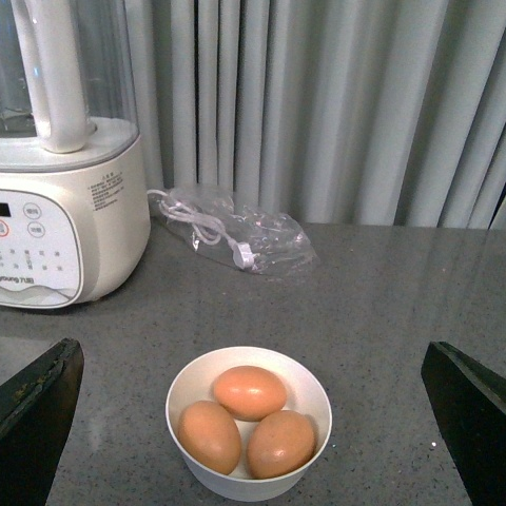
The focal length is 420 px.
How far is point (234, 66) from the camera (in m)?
0.55
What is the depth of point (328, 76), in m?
0.57
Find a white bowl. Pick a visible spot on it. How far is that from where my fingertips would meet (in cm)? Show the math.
Where the fingertips would meet: pixel (244, 353), depth: about 10.0 cm
White bowl: pixel (191, 387), depth: about 33.2 cm
Forward = object depth - fingertip depth = 33.2 - 10.0 = 23.2 cm
Right of the fingertips: about -2.4 cm
Down from the fingertips: about 7.9 cm
Distance = sqrt(forward^2 + right^2 + down^2) = sqrt(23.2^2 + (-2.4)^2 + 7.9^2) = 24.6 cm
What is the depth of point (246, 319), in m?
0.46
